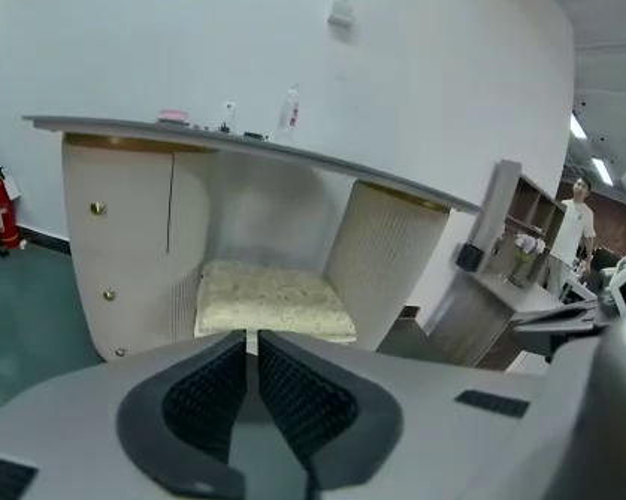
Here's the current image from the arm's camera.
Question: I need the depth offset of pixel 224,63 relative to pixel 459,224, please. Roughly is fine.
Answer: -23 inches.

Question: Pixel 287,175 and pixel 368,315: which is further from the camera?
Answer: Pixel 287,175.

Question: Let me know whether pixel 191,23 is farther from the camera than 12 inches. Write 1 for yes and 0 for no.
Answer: 1

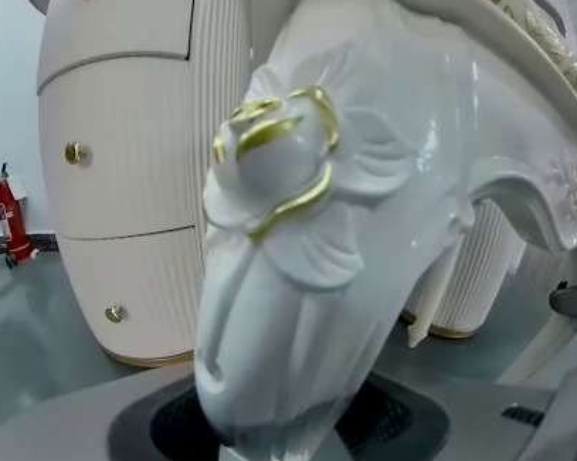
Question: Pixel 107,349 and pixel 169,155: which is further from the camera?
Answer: Pixel 107,349.

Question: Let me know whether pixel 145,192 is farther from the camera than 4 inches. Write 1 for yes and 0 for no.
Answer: 1

